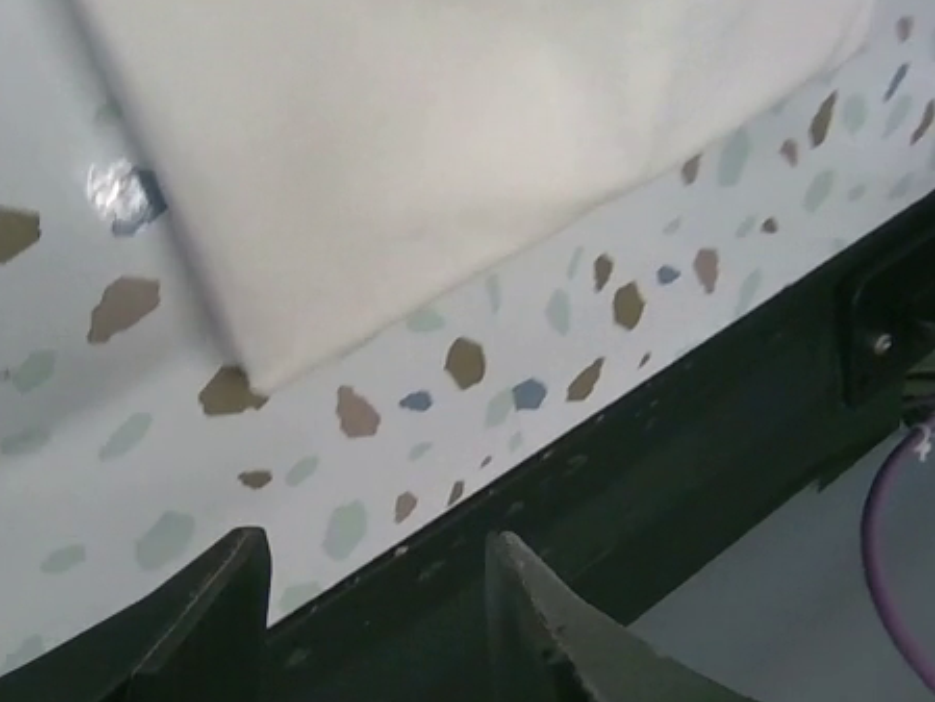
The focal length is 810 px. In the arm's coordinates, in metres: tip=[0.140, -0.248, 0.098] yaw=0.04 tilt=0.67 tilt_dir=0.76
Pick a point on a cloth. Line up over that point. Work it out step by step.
Cloth: pixel (375, 96)
Where the gripper would land: (216, 384)
Gap right in the picture ≈ 0.045 m
Gap up in the picture ≈ 0.071 m
Picture right, in the arm's axes = (cos(yaw), sin(yaw)) = (cos(0.04), sin(0.04)) = (0.999, 0.040)
Picture up, in the arm's axes = (-sin(yaw), cos(yaw)) = (-0.040, 0.999)
Move = gap right * picture right + gap up * picture up = 0.045 * (0.999, 0.040) + 0.071 * (-0.040, 0.999) = (0.042, 0.073) m
Goal = tip + move = (0.140, -0.248) + (0.042, 0.073) = (0.182, -0.175) m
Distance to move = sqrt(0.042^2 + 0.073^2) = 0.084 m
Already lined up (within 0.02 m)? 0.084 >= 0.02, so no
